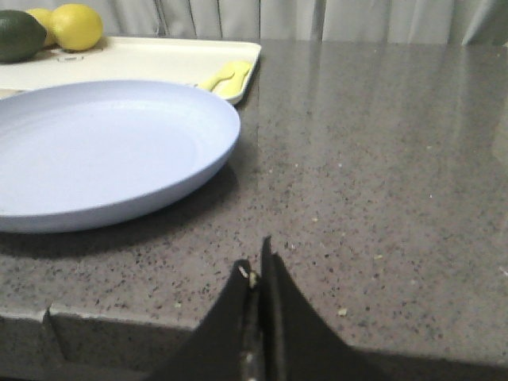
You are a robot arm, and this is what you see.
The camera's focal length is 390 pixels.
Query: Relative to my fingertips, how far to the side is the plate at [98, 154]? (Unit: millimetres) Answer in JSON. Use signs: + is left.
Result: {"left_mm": 130}
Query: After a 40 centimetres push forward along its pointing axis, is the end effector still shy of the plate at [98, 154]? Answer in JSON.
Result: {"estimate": false}
